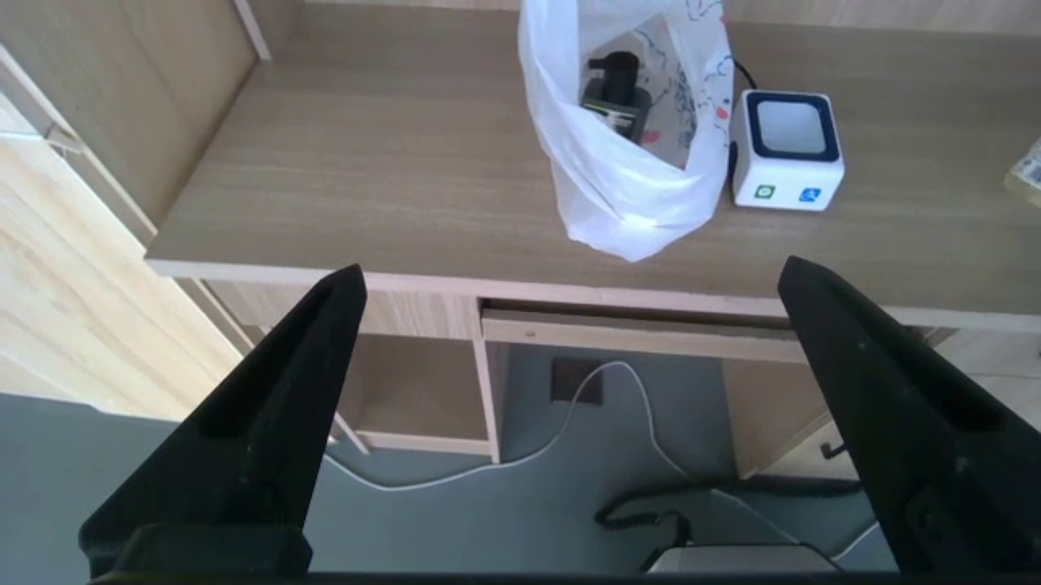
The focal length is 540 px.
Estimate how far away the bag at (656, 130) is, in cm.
42.6
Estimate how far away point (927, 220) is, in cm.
52.2
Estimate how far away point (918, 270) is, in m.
0.487
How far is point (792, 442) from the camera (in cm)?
81.2
